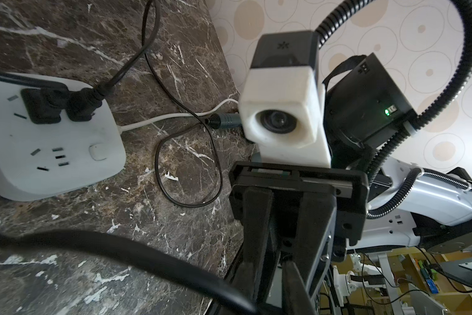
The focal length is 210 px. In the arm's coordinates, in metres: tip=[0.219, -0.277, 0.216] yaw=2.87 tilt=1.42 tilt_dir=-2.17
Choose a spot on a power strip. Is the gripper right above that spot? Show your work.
Power strip: pixel (68, 170)
Going straight down, the gripper lands at: (26, 309)
Offset right in the picture ~ -0.041 m, ignoring height (the point only appears right of the landing spot because of the viewpoint)
Offset up in the picture ~ 0.087 m
Picture right, in the arm's axes = (cos(yaw), sin(yaw)) = (cos(2.87), sin(2.87)) = (-0.963, 0.268)
Picture up, in the arm's axes = (-sin(yaw), cos(yaw)) = (-0.268, -0.963)
Move = offset right * picture right + offset up * picture up = -0.041 * (-0.963, 0.268) + 0.087 * (-0.268, -0.963) = (0.016, -0.095) m
New position = tip + move = (0.219, -0.277) + (0.016, -0.095) = (0.235, -0.372) m
Distance to move = sqrt(0.016**2 + (-0.095)**2) = 0.096 m
Lined up (within 0.02 m)? 0.096 >= 0.02, so no
